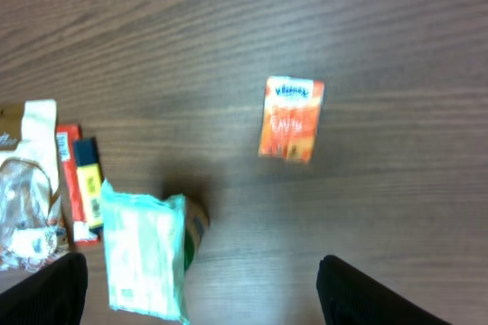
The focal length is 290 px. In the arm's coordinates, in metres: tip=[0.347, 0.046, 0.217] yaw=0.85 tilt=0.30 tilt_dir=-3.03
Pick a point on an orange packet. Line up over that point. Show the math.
Orange packet: pixel (294, 95)
Going straight down, the gripper lands at: (253, 147)
Offset right in the picture ≈ 0.036 m
Offset up in the picture ≈ 0.054 m
Picture right, in the arm's axes = (cos(yaw), sin(yaw)) = (cos(0.85), sin(0.85)) = (0.660, 0.751)
Picture up, in the arm's axes = (-sin(yaw), cos(yaw)) = (-0.751, 0.660)
Move = offset right · picture right + offset up · picture up = 0.036 · (0.660, 0.751) + 0.054 · (-0.751, 0.660) = (-0.017, 0.063) m
Target = tip + move = (0.347, 0.046) + (-0.017, 0.063) = (0.330, 0.109) m
Distance to move = √((-0.017)² + 0.063²) = 0.065 m
Lined up already (within 0.02 m)? 0.065 ≥ 0.02, so no
